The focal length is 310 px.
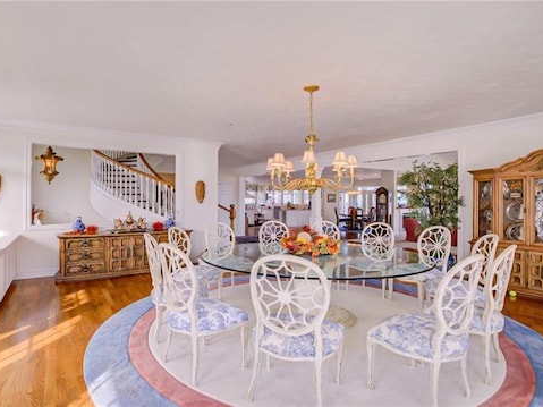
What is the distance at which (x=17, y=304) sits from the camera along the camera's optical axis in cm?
333

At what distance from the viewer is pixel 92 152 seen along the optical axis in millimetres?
6186

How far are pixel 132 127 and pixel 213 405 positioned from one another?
4112mm

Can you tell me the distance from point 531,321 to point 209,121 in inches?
171

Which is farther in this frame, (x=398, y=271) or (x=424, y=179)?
(x=424, y=179)

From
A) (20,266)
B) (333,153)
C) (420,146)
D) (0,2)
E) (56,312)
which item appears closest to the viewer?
(0,2)

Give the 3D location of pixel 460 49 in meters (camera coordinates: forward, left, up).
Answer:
(2.46, -1.39, 1.15)

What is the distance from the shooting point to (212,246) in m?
3.88

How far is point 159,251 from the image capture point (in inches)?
90.6

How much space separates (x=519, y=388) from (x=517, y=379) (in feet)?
0.41

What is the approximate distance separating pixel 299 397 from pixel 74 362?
1715 millimetres

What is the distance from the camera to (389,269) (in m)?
2.71

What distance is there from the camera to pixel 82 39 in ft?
6.74

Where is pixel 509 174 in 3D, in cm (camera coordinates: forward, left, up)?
(437, -305, 38)

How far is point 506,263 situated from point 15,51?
13.4ft

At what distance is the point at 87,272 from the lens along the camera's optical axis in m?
4.45

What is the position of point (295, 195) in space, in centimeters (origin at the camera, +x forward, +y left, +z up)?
(1732, -122, 44)

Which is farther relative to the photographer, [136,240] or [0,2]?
[136,240]

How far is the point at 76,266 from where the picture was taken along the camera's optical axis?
172 inches

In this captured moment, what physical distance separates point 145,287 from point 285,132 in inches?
126

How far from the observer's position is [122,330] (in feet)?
9.11

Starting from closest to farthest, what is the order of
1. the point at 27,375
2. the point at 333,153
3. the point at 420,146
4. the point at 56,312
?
1. the point at 27,375
2. the point at 56,312
3. the point at 420,146
4. the point at 333,153

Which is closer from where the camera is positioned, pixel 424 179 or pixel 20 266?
pixel 20 266
